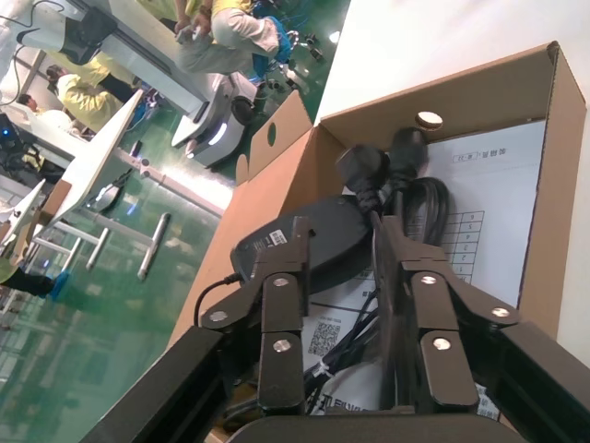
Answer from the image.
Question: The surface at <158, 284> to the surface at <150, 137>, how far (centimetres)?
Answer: 184.7 centimetres.

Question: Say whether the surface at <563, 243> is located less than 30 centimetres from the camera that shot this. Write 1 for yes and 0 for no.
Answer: 1

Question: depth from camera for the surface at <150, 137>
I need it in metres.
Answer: 3.647 metres.

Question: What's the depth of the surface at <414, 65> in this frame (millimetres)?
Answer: 333 millimetres.

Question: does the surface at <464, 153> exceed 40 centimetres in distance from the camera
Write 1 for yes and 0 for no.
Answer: 0

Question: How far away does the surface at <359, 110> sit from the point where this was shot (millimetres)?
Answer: 273 millimetres.

